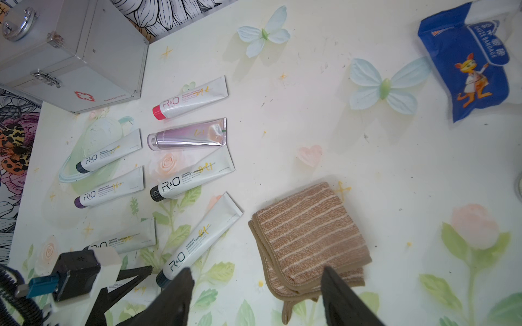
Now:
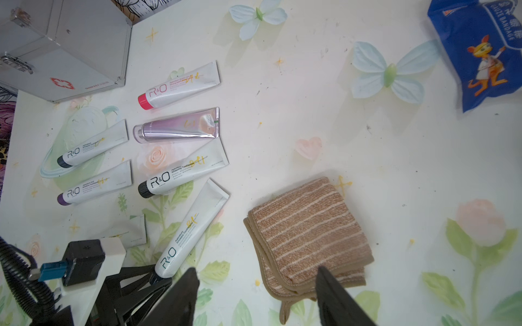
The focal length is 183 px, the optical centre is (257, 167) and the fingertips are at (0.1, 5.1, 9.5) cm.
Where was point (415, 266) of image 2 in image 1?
[412, 267]
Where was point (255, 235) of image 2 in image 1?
[259, 236]
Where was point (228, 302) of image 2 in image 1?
[232, 303]
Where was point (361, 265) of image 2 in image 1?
[360, 265]
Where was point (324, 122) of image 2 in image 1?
[324, 131]
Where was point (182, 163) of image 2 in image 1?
[191, 169]
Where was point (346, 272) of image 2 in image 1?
[345, 273]
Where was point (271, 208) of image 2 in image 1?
[274, 211]
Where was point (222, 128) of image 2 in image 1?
[229, 136]
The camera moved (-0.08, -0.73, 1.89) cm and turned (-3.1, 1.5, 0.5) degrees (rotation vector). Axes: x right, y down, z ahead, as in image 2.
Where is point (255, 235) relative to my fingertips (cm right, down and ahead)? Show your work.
In image 1: (259, 236)
Lens distortion: small
Without the rotation = (259, 236) rotated by (3.1, -1.5, -0.5) degrees = (255, 225)
Shift in y = 225 - 235 = -10 px
Pixels from centre = 225 - 167 = 58 px
Depth = (focal length * move down - pixels from centre * move ahead) / shift = (183 * (-0.73) - 58 * 1.89) / (-10) = (-133.59 - 109.62) / (-10) = -243.21 / (-10) = 24.3 cm
Right of the camera ~ -0.2 cm
Down from the camera ~ 8.5 cm
From the fingertips = (right, down, depth) - fingertips = (-0.2, 8.5, 24.3) - (0.1, 5.1, 9.5) = (-0.3, 3.4, 14.8) cm
Between the fingers? no
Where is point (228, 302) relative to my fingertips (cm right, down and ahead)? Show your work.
In image 1: (232, 303)
Lens distortion: small
Without the rotation = (232, 303) rotated by (3.1, -1.5, -0.5) degrees = (229, 289)
Shift in y = 289 - 302 = -13 px
Pixels from centre = 289 - 167 = 122 px
Depth = (focal length * move down - pixels from centre * move ahead) / shift = (183 * (-0.73) - 122 * 1.89) / (-13) = (-133.59 - 230.58) / (-13) = -364.17 / (-13) = 28.0 cm
Right of the camera ~ -4.4 cm
Down from the camera ~ 19.3 cm
From the fingertips = (right, down, depth) - fingertips = (-4.4, 19.3, 28.0) - (0.1, 5.1, 9.5) = (-4.5, 14.2, 18.5) cm
Between the fingers? no
